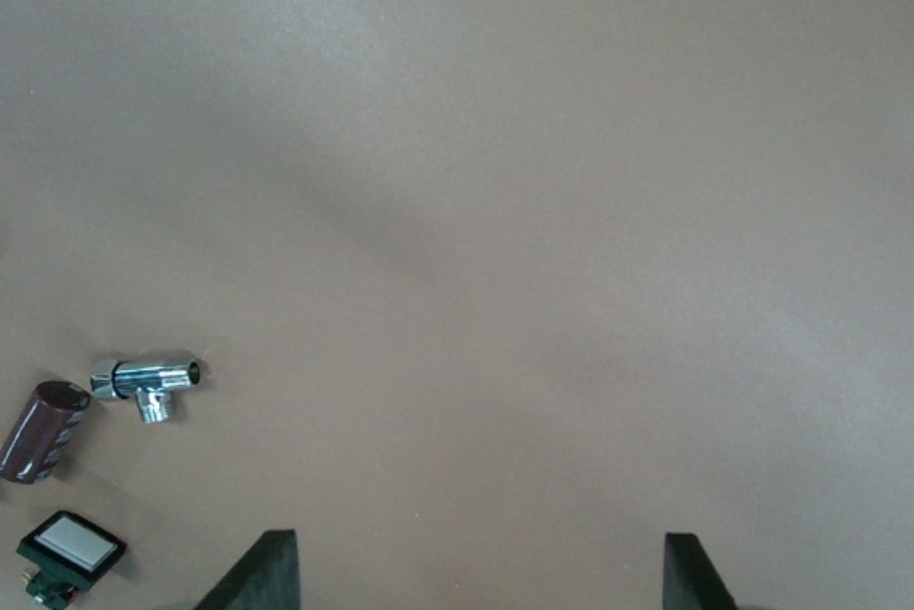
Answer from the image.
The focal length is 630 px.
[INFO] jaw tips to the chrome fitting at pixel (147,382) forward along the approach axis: 0.21 meters
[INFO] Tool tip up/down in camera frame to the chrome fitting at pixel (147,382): Up
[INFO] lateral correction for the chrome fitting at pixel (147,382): Left
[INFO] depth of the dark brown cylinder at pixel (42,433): 0.38 meters
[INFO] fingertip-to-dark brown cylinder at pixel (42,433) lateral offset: Left: 0.28 meters
